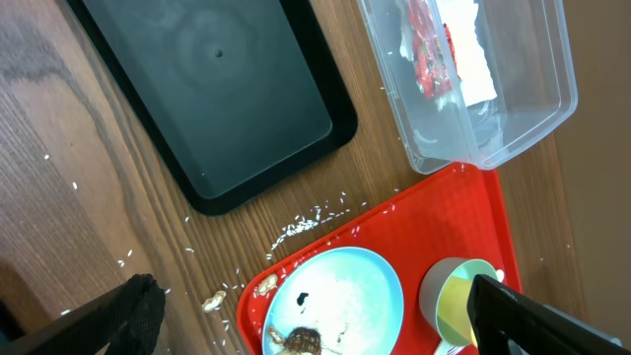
which way should the gripper go, right or left, to give the light blue plate at pixel (347, 277) more room?
1) right
2) left
2)
In the photo, do the fingertips sit to the right or to the left of the red tray at pixel (441, 221)?
1) right
2) left
2)
to avoid bumping into the black tray at pixel (222, 67), should the gripper go left or right?
1) left
2) right
2)
Given the light blue plate at pixel (347, 277), is the black tray at pixel (222, 67) down or up from it in the picture?
1) down
2) up
2)
Direction in the image for moving the red tray at pixel (441, 221) to the light blue plate at pixel (347, 277)? Select up or down.
1) down
2) up
1)
